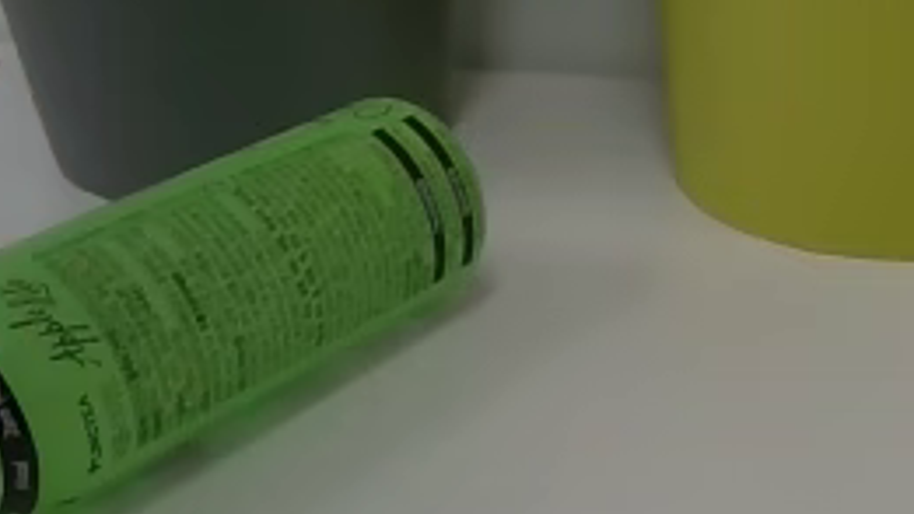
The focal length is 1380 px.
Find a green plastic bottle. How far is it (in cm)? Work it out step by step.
Pixel: (61, 368)
Endpoints: (79, 219), (175, 444)
Span in the image = √((175 - 79)² + (444 - 219)²) = 245 px
Actual span ≈ 5.9 cm
Depth = focal length · actual span / span in the image = 1380 · 5.9 / 245 = 33.2 cm
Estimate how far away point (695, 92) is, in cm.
48.2
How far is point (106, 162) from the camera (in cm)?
49.7
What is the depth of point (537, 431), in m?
0.380
